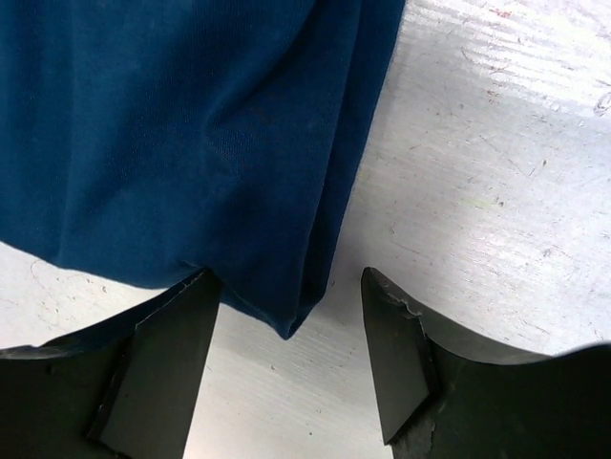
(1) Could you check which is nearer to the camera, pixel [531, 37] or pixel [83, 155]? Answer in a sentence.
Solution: The closer one is pixel [531, 37].
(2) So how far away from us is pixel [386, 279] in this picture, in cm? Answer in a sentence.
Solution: Pixel [386, 279] sits about 13.2 centimetres away.
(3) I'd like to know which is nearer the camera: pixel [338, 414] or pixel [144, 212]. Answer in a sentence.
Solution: Pixel [144, 212] sits closer.
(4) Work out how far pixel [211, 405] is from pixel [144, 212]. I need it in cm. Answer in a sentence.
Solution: I'd say 11.7 centimetres.
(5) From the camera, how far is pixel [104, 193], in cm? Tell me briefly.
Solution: Around 15.0 centimetres.
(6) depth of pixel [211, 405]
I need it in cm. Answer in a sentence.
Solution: It's about 20.5 centimetres away.
